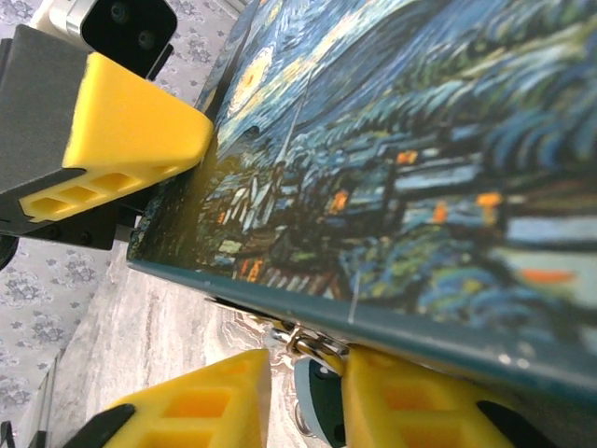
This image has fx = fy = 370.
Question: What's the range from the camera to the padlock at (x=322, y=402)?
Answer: 114 mm

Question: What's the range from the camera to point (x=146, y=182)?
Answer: 115 mm

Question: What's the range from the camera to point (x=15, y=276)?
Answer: 594 mm

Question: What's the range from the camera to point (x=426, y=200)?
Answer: 33 mm

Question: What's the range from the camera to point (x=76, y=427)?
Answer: 355 mm

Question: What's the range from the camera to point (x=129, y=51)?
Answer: 177 mm

